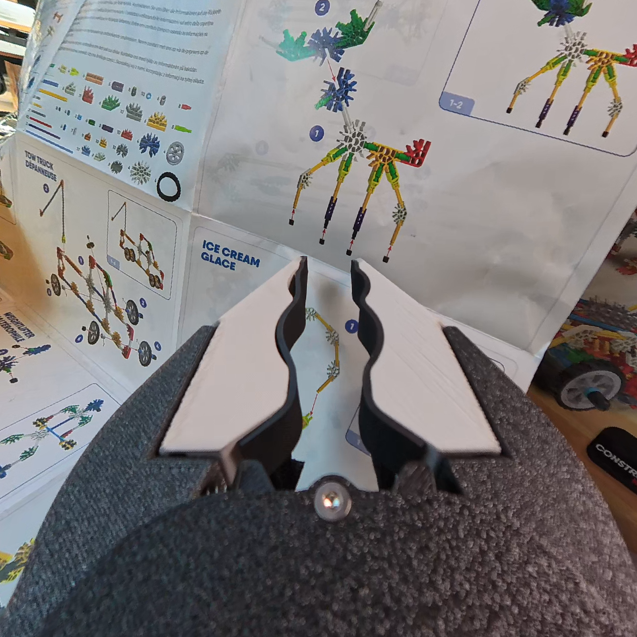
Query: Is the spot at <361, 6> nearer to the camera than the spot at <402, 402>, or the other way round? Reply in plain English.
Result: The spot at <402, 402> is nearer the lens.
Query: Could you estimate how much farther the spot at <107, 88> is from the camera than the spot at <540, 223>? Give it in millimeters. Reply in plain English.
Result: Roughly 78 mm.
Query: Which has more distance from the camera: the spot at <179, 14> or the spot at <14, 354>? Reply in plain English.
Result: It's the spot at <14, 354>.
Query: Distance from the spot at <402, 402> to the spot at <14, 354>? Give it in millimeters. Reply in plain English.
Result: approx 302 mm
